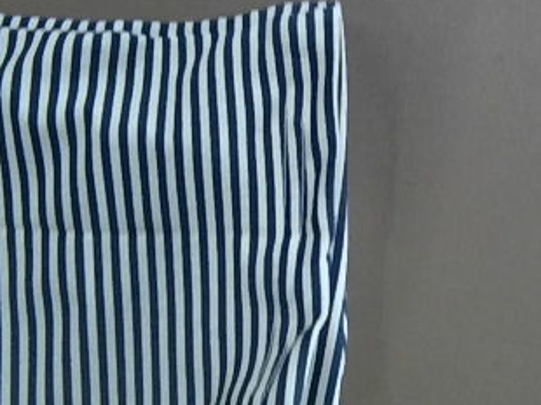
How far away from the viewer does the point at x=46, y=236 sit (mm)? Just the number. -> 287
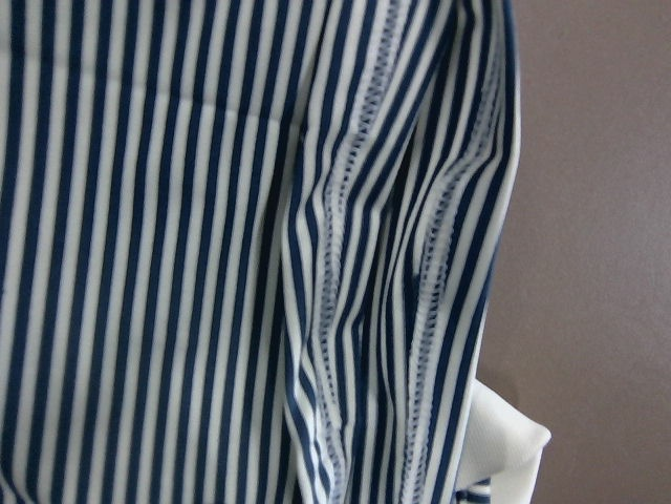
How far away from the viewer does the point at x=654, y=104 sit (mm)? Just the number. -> 183
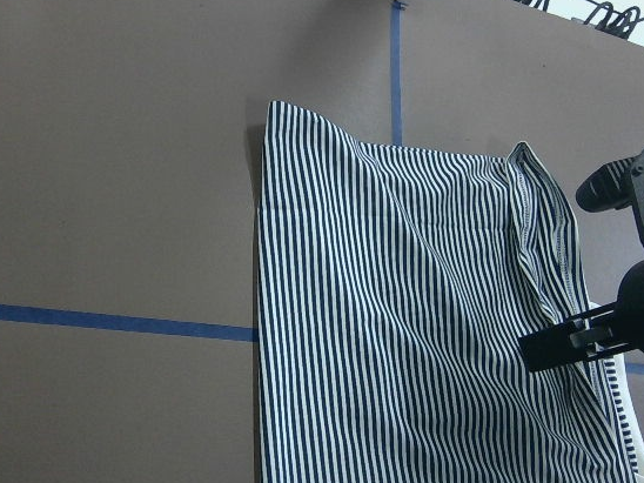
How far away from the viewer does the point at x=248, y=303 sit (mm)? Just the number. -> 402
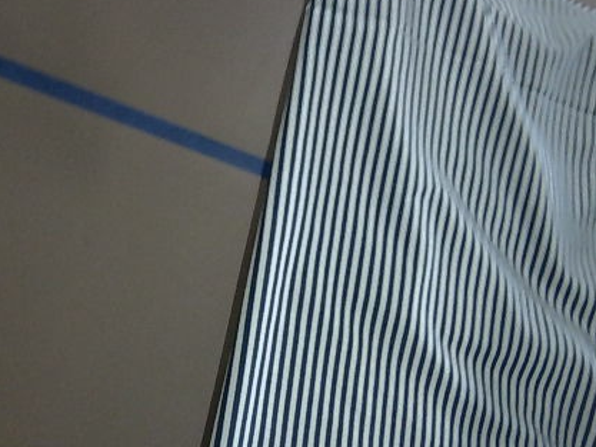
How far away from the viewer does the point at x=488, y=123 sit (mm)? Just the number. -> 395
